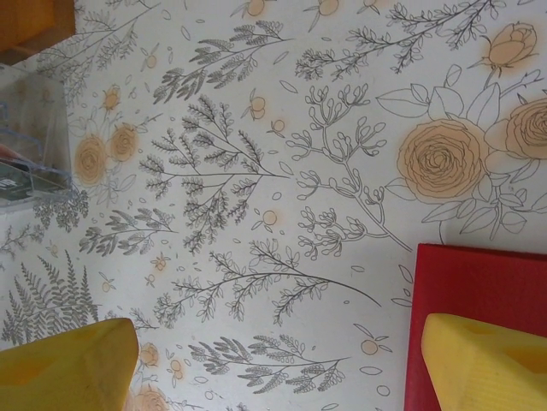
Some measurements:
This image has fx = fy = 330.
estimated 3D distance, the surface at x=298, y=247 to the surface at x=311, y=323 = 4.3 cm
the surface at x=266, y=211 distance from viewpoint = 20.2 cm
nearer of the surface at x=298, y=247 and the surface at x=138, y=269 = the surface at x=298, y=247
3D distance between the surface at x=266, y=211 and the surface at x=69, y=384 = 14.4 cm
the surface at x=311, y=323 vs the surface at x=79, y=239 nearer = the surface at x=311, y=323
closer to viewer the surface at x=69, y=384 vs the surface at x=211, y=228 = the surface at x=69, y=384
